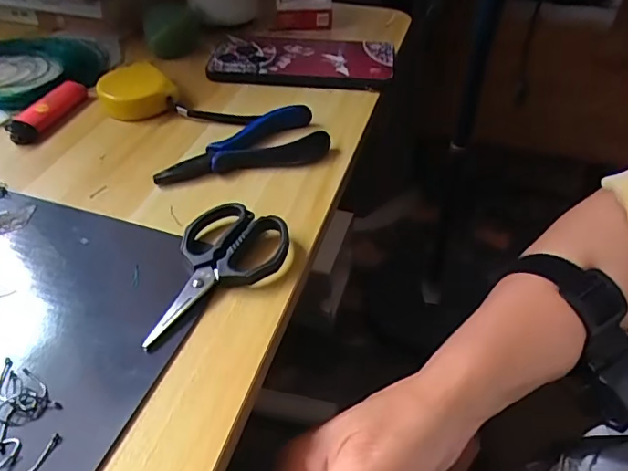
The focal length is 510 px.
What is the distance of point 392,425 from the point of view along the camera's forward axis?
233 millimetres

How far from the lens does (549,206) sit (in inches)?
60.91

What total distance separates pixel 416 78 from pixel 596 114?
0.683 m

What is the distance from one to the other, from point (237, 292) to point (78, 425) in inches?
3.76

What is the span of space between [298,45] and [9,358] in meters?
0.359

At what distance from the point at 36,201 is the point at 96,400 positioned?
157 millimetres

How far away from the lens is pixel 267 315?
0.263 meters

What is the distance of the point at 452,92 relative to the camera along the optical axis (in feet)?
3.656

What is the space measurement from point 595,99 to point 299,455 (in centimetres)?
142.8

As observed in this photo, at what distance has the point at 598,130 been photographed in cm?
143.2

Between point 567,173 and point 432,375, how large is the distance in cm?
141.1

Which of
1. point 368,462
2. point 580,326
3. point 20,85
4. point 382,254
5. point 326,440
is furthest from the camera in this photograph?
point 382,254

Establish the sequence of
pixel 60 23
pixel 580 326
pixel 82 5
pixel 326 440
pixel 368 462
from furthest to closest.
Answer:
1. pixel 60 23
2. pixel 82 5
3. pixel 580 326
4. pixel 326 440
5. pixel 368 462

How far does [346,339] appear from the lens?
48.18 inches

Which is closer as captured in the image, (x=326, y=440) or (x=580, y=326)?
(x=326, y=440)

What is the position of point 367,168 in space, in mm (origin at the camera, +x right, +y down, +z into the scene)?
(145, -182, 1379)

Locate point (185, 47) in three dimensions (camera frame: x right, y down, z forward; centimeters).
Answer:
(-12.3, -18.1, 48.7)

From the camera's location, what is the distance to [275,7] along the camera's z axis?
52.8 centimetres

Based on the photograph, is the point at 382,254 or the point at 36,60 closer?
the point at 36,60

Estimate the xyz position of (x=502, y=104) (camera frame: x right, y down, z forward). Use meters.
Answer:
(0.450, -0.313, 1.211)

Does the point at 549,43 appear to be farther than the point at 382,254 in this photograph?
No

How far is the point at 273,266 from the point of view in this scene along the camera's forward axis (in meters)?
0.273

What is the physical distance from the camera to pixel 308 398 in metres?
1.084
